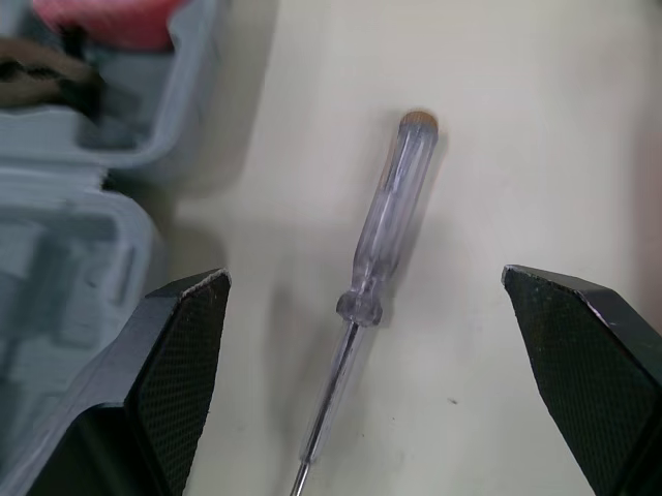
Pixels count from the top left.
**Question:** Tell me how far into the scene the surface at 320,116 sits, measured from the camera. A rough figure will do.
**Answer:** ~135 mm.

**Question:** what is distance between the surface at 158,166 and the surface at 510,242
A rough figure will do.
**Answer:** ~108 mm.

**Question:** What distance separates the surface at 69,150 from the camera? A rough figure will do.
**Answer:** ~116 mm.

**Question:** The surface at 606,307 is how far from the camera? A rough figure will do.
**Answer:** ~70 mm.

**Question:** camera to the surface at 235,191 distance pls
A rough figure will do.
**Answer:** ~126 mm.

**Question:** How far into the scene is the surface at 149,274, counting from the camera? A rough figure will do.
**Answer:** ~109 mm.

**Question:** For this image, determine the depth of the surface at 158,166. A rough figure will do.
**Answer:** ~120 mm.

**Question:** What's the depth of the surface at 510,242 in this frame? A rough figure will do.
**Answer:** ~122 mm.

